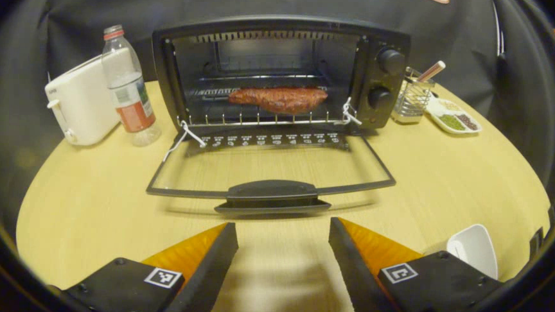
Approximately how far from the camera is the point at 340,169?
275 millimetres

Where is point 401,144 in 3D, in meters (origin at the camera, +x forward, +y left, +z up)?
(0.316, -0.220, 0.018)

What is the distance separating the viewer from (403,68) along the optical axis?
0.752 ft

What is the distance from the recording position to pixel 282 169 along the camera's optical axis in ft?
0.930

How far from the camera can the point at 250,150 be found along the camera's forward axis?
0.312 metres

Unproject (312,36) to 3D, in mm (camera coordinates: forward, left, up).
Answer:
(211, -44, 167)

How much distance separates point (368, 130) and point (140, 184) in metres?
0.395

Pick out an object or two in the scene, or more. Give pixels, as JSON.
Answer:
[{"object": "electric oven", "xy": [282, 72]}, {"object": "wire rack", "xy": [263, 121]}]

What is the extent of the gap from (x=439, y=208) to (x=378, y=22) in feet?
2.009

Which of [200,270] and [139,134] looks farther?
[139,134]

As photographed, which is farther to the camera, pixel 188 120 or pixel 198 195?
pixel 188 120

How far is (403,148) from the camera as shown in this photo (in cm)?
30.7

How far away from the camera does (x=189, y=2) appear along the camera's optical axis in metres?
0.375

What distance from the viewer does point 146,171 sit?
0.907 feet

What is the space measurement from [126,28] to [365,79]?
676 millimetres

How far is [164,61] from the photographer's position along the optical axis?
0.221 metres

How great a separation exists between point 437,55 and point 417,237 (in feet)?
2.660

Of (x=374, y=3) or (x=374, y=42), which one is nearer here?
(x=374, y=42)
